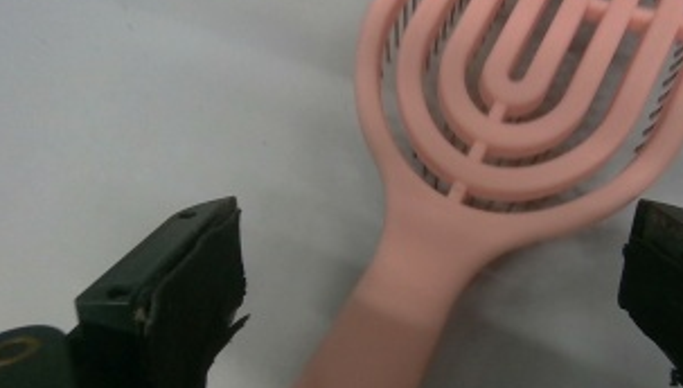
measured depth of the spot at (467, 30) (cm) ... 11
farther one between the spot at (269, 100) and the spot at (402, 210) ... spot at (269, 100)
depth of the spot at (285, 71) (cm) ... 15
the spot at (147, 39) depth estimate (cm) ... 16
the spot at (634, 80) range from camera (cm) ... 10
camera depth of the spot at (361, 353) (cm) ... 10
